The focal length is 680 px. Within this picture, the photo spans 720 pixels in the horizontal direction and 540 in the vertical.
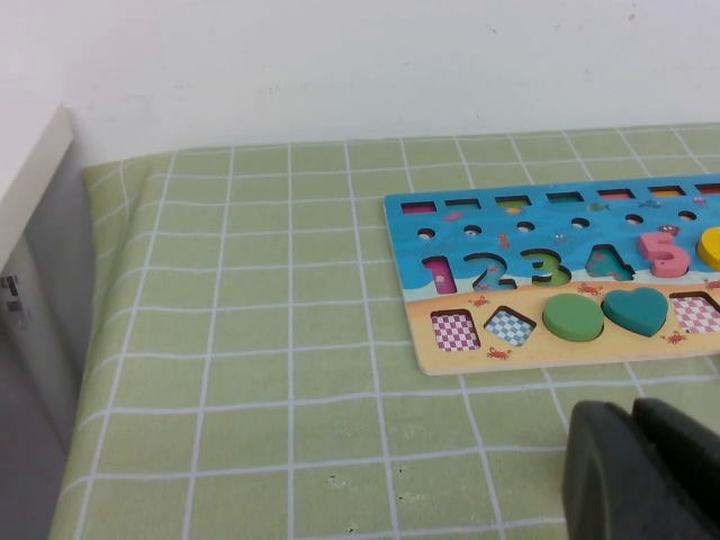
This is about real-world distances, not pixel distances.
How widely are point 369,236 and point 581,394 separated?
18.9cm

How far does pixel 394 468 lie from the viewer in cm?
33.9

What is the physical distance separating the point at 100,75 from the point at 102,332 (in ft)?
0.822

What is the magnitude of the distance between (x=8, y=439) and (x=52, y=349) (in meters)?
0.157

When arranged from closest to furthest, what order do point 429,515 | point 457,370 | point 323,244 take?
point 429,515 → point 457,370 → point 323,244

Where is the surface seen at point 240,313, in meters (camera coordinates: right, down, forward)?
(-0.076, 0.023, 0.428)

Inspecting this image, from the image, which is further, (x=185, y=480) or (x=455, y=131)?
(x=455, y=131)

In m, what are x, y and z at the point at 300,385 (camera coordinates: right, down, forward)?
(-0.034, 0.061, 0.382)

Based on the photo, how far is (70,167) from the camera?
609mm

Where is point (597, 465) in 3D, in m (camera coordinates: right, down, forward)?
(0.032, 0.026, 0.095)

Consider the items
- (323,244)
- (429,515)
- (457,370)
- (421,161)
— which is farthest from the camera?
(421,161)

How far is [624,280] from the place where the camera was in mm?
451

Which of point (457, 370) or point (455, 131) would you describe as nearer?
point (457, 370)

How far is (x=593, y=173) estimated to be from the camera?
563 mm

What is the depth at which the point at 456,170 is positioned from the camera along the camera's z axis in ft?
1.863

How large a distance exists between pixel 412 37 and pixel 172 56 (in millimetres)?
197

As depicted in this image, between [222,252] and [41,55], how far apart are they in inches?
9.41

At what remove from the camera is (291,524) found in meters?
0.315

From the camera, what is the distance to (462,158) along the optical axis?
1.912 feet

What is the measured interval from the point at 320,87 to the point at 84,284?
12.10 inches

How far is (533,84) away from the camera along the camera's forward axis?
0.601 m

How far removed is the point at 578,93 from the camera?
2.001 ft

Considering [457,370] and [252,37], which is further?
[252,37]
